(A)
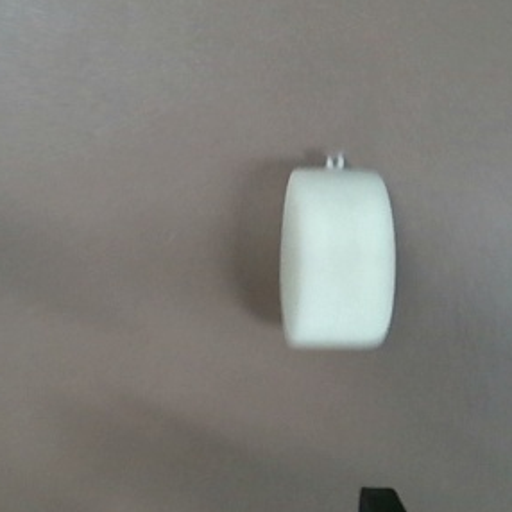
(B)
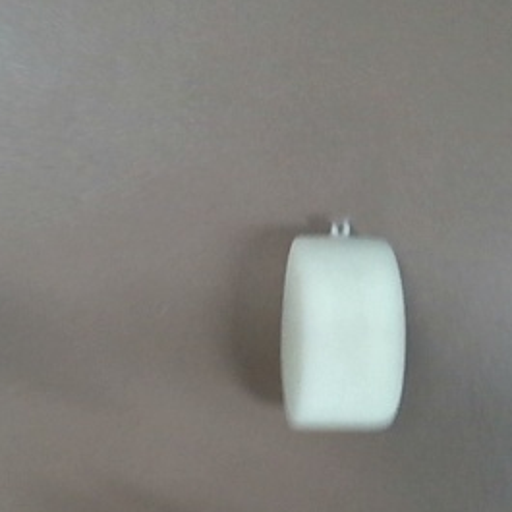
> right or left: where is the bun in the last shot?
right
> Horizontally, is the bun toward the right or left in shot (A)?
right
